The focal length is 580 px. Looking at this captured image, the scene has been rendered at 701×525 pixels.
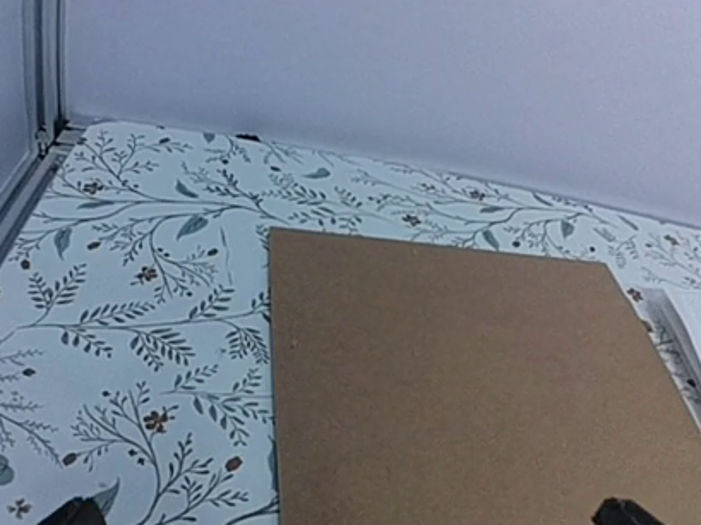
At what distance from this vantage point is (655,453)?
0.341m

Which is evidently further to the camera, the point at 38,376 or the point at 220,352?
the point at 220,352

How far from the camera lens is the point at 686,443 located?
35.2 centimetres

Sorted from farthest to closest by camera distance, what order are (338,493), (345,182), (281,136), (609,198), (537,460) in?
(609,198) > (281,136) > (345,182) > (537,460) > (338,493)

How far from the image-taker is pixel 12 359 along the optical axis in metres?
0.294

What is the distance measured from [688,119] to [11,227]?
2.124ft

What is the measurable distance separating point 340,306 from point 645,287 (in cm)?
29.8

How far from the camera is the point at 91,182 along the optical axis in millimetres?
428

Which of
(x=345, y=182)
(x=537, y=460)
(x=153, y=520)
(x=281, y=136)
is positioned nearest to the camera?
(x=153, y=520)

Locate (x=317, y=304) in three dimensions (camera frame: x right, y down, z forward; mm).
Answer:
(-21, 28, 382)

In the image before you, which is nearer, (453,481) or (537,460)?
(453,481)

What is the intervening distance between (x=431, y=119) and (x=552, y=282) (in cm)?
19.6

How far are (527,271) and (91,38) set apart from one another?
43.7cm

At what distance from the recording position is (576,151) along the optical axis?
570 mm

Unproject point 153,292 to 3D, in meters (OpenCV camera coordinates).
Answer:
(-0.126, 0.020, 0.359)

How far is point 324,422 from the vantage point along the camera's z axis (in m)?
0.314

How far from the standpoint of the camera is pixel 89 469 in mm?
260

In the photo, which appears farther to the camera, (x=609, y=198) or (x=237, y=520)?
(x=609, y=198)

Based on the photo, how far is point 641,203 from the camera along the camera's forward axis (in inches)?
24.15

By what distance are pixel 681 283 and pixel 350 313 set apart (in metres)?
0.353

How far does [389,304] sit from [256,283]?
0.092 m

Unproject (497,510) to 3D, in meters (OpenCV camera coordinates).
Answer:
(0.080, 0.135, 0.292)

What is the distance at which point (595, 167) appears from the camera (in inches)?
22.87
